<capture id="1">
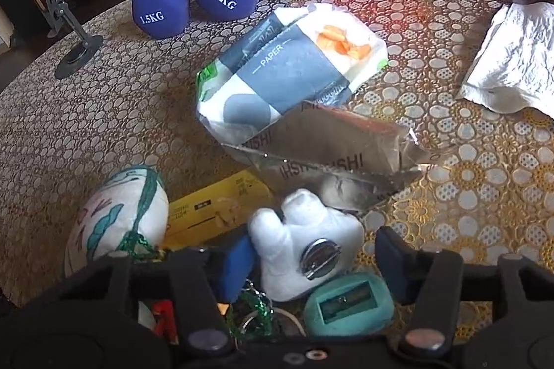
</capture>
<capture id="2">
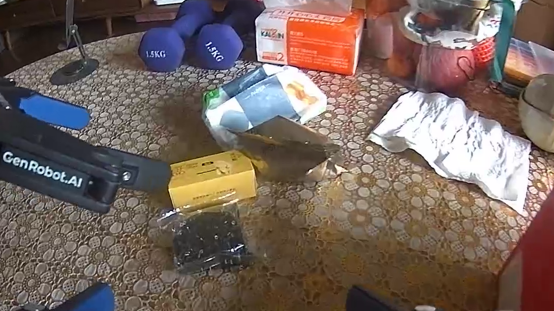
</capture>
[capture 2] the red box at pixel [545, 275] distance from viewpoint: 15.6cm
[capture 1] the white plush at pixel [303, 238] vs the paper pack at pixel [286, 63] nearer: the white plush
